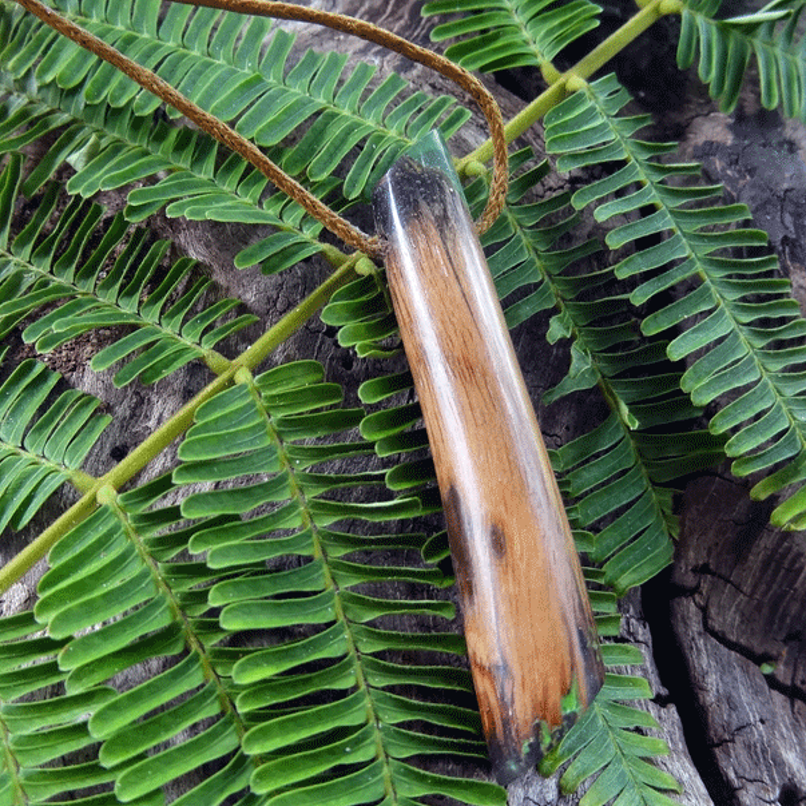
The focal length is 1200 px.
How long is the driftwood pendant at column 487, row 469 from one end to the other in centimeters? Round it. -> 5 centimetres.
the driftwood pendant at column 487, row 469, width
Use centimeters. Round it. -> 1 centimetre.
